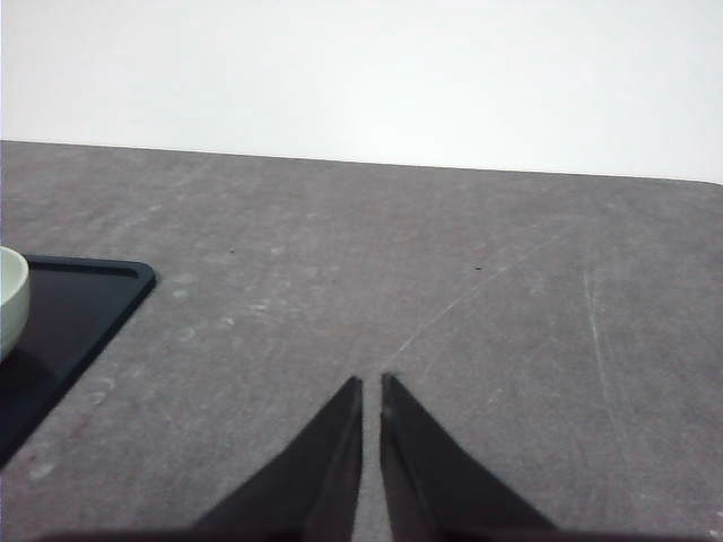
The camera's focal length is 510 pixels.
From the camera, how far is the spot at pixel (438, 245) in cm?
50.5
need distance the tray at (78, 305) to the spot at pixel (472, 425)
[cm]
29.6
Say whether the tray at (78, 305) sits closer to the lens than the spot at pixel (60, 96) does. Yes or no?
yes
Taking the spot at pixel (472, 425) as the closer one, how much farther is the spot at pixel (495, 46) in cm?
34.9
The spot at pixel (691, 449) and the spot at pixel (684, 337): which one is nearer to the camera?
spot at pixel (691, 449)
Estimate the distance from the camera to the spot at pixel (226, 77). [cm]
68.6
